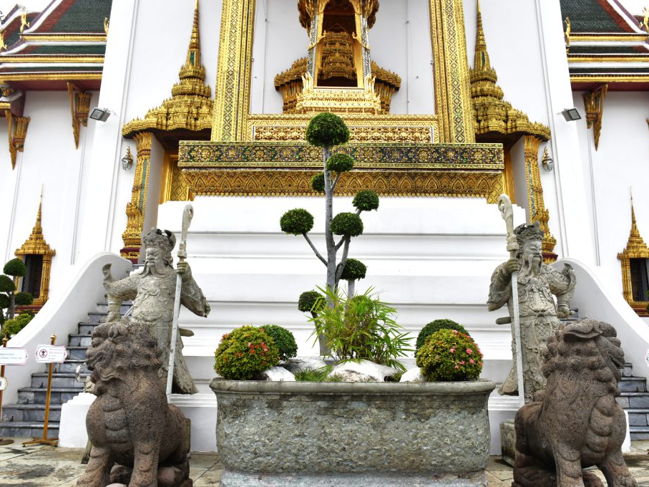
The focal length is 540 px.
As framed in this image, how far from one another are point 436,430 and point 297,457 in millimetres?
629

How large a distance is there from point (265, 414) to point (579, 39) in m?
10.6

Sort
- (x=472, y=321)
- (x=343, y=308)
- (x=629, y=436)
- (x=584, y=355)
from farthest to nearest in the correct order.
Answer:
(x=472, y=321)
(x=629, y=436)
(x=343, y=308)
(x=584, y=355)

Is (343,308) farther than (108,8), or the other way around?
(108,8)

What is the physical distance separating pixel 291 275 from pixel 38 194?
282 inches

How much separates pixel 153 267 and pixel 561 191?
6.58 m

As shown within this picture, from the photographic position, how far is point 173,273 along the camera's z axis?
3.70 meters

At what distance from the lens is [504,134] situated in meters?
8.10

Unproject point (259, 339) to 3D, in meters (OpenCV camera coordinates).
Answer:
(-0.33, 0.48, 2.70)

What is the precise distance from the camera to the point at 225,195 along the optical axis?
605 cm

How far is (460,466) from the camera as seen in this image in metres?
2.38

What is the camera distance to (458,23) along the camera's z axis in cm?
735

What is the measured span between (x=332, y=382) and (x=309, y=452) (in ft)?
1.06

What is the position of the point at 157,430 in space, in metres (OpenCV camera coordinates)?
(-0.73, 0.81, 2.36)

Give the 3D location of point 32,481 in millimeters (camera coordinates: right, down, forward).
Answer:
(-1595, 1301, 2967)

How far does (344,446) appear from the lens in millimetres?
2387

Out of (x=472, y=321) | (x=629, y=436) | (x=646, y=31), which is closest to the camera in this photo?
(x=629, y=436)

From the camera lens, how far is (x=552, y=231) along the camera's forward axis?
7974 millimetres

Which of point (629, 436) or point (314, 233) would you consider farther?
point (314, 233)

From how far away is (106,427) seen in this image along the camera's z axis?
2.27 meters

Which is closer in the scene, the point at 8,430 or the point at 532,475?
the point at 532,475

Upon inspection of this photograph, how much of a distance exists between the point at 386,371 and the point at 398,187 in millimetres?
3479

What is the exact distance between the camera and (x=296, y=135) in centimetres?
664
